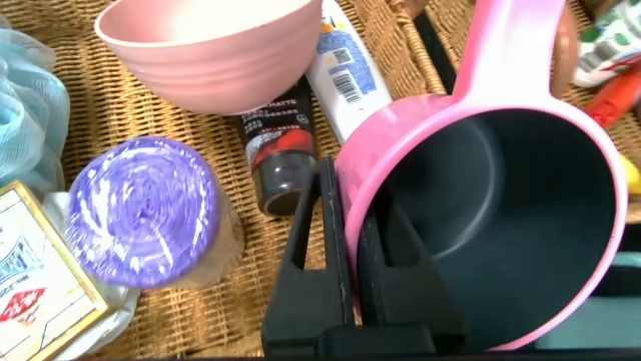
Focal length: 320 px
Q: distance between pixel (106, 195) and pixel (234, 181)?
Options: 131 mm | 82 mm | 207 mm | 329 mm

131 mm

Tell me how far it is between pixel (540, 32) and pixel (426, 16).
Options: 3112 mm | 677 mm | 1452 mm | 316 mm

316 mm

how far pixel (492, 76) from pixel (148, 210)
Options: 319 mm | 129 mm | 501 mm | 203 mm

129 mm

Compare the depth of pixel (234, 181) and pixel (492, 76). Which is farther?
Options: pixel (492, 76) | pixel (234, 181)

pixel (234, 181)

